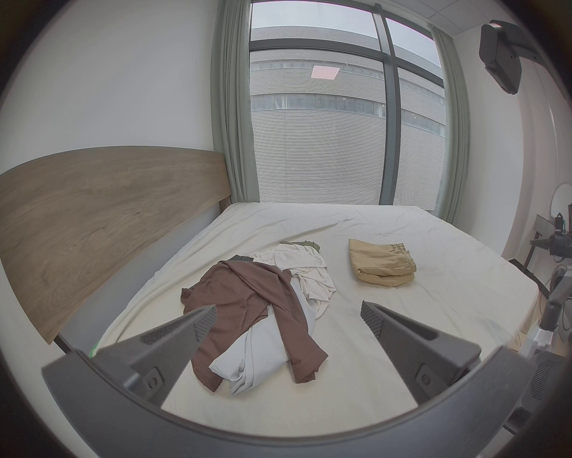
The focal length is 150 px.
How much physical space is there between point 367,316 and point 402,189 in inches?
72.47

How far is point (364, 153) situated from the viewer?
4.478ft

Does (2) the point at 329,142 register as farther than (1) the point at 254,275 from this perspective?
Yes

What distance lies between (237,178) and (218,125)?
0.500 m

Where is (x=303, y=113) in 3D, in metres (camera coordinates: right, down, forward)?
(0.169, -1.071, 1.223)

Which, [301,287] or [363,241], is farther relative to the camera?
[363,241]

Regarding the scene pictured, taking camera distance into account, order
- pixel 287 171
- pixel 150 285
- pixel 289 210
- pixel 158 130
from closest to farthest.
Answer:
pixel 150 285 → pixel 158 130 → pixel 289 210 → pixel 287 171

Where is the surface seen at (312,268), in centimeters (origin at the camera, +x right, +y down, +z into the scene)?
(9.0, 12.7, 48.9)

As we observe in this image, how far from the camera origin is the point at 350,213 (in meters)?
1.132

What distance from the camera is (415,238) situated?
72.1cm

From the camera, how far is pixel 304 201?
1.540 meters

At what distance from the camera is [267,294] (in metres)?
0.382

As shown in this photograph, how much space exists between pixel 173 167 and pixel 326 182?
1295 mm

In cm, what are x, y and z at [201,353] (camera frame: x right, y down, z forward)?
(-16.8, 25.1, 23.4)

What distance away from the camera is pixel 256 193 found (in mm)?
1403

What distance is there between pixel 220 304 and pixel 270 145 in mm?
1397

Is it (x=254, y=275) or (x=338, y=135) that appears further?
(x=338, y=135)

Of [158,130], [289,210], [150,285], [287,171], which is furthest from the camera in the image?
[287,171]

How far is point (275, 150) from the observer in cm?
136.1

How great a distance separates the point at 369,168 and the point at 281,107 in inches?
41.51

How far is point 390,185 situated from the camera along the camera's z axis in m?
1.377

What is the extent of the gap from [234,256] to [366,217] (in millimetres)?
941

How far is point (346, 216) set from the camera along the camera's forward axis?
1.060m
